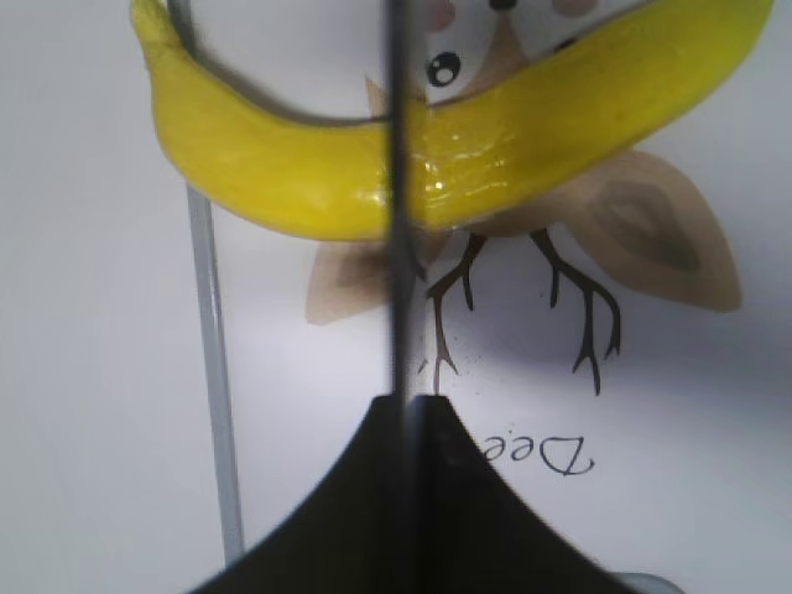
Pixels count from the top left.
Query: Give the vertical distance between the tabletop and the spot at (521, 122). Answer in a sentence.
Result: It's 0.035 m up.
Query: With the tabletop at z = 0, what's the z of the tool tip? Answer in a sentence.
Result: The drop is 0.090 m.
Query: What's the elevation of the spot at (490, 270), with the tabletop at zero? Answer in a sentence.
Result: It's 0.000 m up.
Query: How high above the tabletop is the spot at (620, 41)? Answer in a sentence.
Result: Its height is 0.031 m.
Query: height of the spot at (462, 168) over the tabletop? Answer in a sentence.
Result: It's 0.035 m up.
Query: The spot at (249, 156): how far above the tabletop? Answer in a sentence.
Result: It's 0.036 m up.
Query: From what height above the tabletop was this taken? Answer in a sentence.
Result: It's 0.201 m up.
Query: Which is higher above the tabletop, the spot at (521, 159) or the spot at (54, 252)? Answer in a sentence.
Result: It's the spot at (521, 159).
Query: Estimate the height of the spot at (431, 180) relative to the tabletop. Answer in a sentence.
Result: Its height is 0.035 m.
